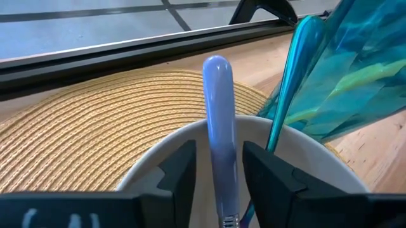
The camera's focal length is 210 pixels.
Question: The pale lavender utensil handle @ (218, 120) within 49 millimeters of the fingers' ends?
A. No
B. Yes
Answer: B

